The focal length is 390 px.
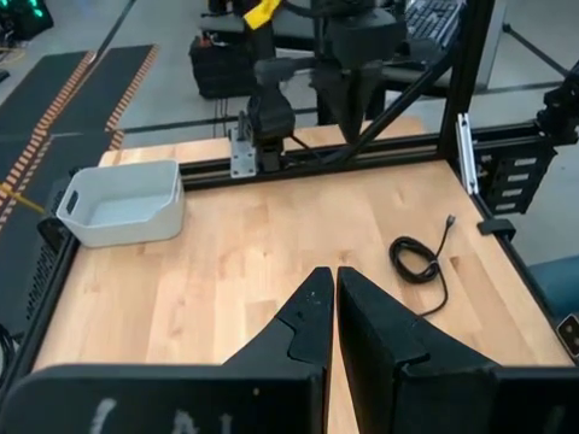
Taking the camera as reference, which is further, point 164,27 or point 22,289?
point 164,27

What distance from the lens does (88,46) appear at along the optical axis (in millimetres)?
3671

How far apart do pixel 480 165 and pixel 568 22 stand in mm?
3745

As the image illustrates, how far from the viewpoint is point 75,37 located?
3.851 metres

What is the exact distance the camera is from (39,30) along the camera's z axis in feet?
13.303

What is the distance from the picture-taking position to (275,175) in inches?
31.08

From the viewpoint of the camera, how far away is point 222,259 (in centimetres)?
65.6

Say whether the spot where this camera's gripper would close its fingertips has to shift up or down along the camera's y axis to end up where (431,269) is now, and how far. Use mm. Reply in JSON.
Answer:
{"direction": "down", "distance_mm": 61}

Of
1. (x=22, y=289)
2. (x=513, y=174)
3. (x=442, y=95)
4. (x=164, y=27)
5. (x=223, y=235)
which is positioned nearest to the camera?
(x=223, y=235)

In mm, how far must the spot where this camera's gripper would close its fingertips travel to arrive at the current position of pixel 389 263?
536

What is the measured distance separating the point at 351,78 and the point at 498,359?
15.76 inches

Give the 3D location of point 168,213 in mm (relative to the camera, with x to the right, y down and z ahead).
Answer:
(-205, -5, 668)

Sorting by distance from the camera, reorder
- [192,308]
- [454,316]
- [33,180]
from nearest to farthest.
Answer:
[454,316]
[192,308]
[33,180]

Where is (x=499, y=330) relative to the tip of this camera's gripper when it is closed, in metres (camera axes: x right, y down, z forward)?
(0.275, 0.136, 0.414)

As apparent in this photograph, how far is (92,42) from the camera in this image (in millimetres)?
3741

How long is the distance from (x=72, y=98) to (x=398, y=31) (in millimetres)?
3219

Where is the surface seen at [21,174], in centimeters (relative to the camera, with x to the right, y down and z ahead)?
(-156.2, -24.9, 229.8)

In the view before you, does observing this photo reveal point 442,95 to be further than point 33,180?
No

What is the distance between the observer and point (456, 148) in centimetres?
76.9

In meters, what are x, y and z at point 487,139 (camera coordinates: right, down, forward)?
(0.424, -0.166, 0.823)

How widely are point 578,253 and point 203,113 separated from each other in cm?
226.8

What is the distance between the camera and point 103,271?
656 mm

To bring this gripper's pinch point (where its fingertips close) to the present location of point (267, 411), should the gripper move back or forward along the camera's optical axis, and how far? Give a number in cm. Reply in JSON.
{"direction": "back", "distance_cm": 7.3}

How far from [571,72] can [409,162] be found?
13.38 inches

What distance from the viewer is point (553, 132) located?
0.796m

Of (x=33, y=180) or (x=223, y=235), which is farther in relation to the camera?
(x=33, y=180)

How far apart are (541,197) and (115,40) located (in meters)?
3.769
